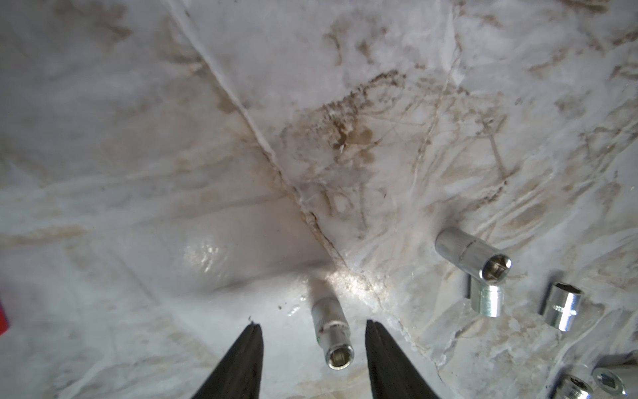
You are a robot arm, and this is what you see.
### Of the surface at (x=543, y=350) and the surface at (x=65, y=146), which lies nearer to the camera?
the surface at (x=65, y=146)

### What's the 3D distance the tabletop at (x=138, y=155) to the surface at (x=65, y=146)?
2.5 cm

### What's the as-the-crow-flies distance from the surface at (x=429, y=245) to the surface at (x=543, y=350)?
13.2 cm

